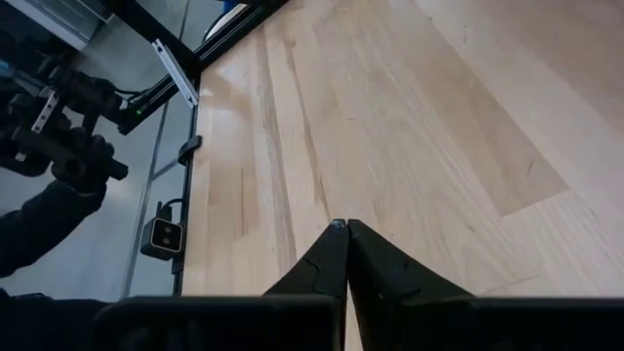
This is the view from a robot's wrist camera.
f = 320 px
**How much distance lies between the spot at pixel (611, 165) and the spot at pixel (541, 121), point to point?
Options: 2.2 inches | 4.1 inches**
2.2 inches

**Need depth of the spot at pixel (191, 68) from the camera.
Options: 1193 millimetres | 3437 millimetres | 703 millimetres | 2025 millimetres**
703 millimetres

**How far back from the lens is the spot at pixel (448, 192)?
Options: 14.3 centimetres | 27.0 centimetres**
27.0 centimetres

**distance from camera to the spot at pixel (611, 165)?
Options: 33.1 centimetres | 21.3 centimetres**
21.3 centimetres

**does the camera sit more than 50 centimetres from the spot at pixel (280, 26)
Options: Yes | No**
Yes

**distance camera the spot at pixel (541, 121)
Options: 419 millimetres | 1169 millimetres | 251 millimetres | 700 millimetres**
251 millimetres

